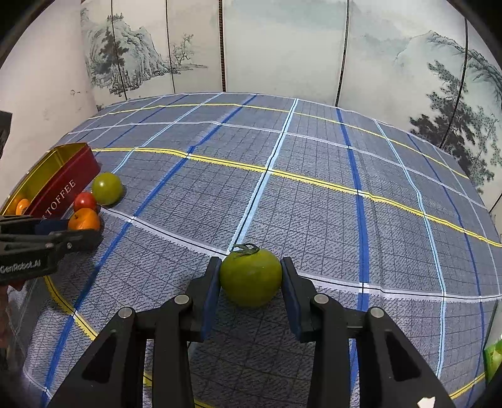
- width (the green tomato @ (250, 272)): 0.034 m.
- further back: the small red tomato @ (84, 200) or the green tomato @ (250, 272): The small red tomato.
